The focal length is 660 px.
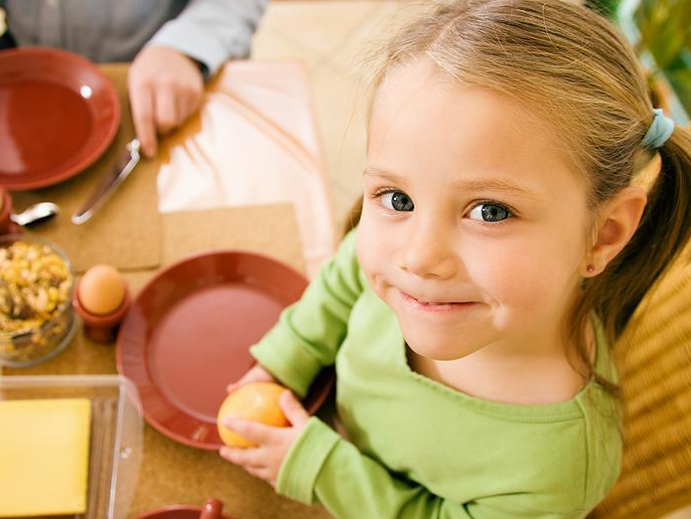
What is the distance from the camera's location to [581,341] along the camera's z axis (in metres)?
0.74

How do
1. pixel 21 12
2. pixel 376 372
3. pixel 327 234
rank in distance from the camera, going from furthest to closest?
1. pixel 21 12
2. pixel 327 234
3. pixel 376 372

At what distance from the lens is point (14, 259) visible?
2.70 feet

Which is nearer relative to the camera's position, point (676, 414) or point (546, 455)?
point (546, 455)

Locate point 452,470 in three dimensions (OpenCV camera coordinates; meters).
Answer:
(0.12, 0.23, 0.72)

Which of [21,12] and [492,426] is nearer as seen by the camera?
[492,426]

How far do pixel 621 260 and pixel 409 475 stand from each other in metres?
0.35

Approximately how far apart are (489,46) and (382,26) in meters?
0.19

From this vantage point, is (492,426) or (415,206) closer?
(415,206)

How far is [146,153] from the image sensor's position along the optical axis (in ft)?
3.34

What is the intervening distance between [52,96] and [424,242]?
2.60ft

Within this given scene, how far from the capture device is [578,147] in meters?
0.55

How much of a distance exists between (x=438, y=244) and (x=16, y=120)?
0.80 metres

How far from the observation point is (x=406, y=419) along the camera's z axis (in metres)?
0.76

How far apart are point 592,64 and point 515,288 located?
0.20m

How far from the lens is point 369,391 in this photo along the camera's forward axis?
0.79 metres

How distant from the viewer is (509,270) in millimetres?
560

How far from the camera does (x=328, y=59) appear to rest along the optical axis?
2.48 m

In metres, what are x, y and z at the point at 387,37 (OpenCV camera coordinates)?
(0.04, -0.22, 0.64)

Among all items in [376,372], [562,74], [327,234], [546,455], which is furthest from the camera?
[327,234]

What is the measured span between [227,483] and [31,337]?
295 millimetres

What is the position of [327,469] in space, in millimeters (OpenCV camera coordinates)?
(-21, 236, 732)

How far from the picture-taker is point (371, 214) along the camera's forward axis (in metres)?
0.63
